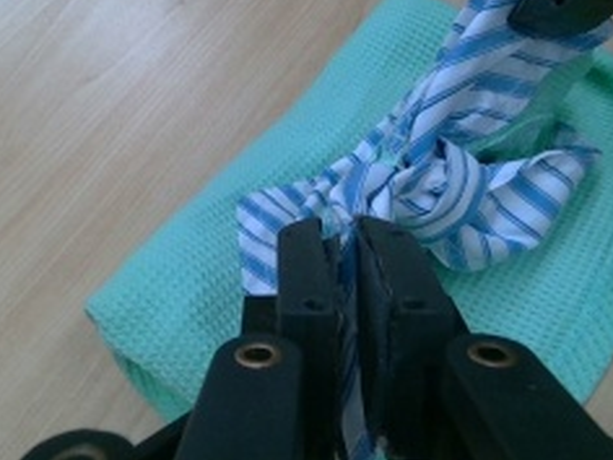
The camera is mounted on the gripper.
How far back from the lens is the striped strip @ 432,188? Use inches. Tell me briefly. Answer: Estimated at 4.3 inches.
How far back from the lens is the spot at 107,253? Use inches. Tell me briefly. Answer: Estimated at 7.7 inches.
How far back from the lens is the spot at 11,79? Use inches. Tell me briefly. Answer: Estimated at 9.7 inches.
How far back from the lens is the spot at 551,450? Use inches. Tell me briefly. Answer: Estimated at 2.2 inches.
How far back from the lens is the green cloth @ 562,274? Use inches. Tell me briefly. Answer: Estimated at 6.6 inches.
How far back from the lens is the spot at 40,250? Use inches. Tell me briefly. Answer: Estimated at 7.9 inches.
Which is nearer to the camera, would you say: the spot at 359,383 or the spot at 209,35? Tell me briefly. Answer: The spot at 359,383, it seems.
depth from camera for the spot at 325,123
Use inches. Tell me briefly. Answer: About 7.7 inches from the camera.
